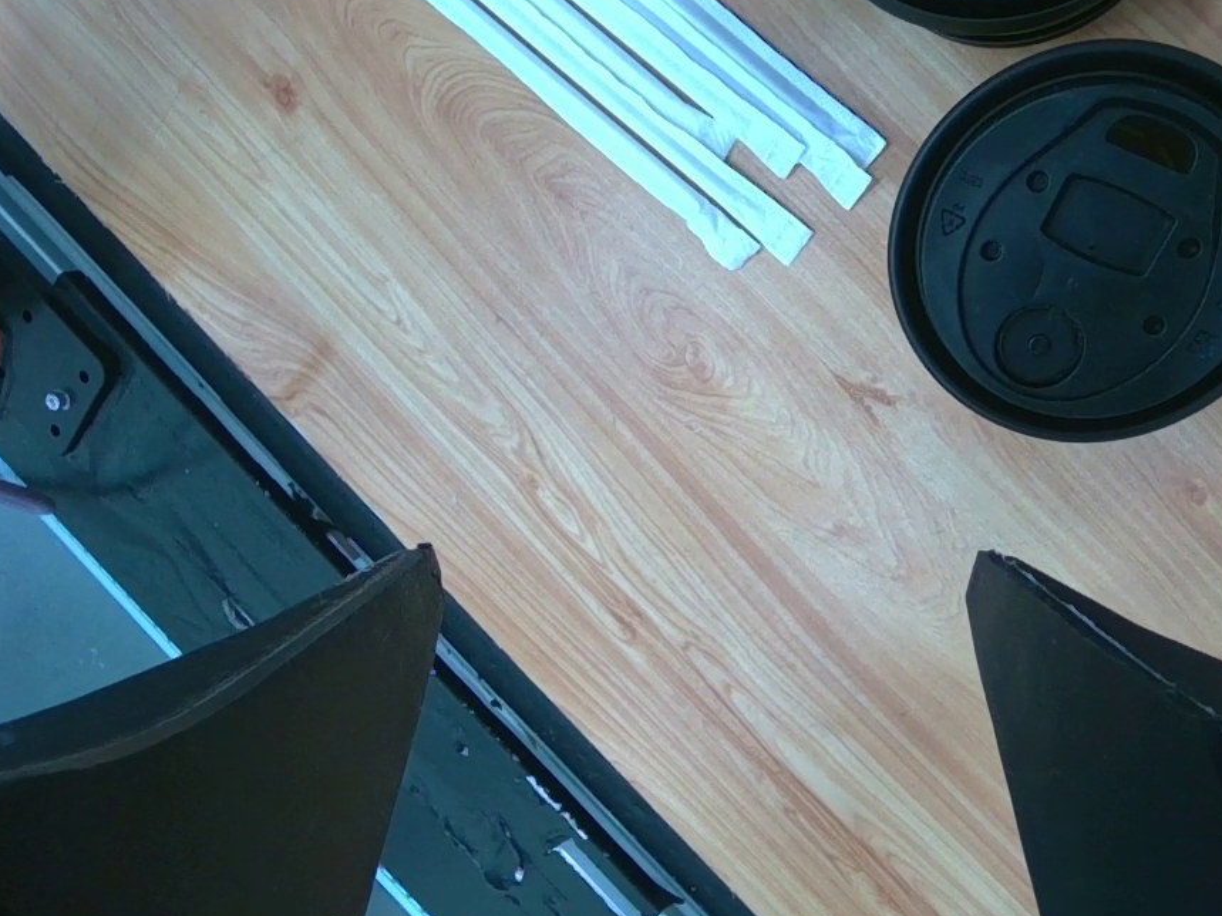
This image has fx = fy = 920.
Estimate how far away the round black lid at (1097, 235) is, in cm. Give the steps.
Physical size: about 8.5 cm
Endpoints: (986, 84), (1215, 396)
Apparent size = sqrt((1215 - 986)^2 + (396 - 84)^2) = 387 px
Distance = focal length * physical size / apparent size = 920 * 8.5 / 387 = 20.2 cm
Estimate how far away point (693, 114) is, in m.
0.315
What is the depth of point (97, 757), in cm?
6.9
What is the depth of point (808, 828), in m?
0.390
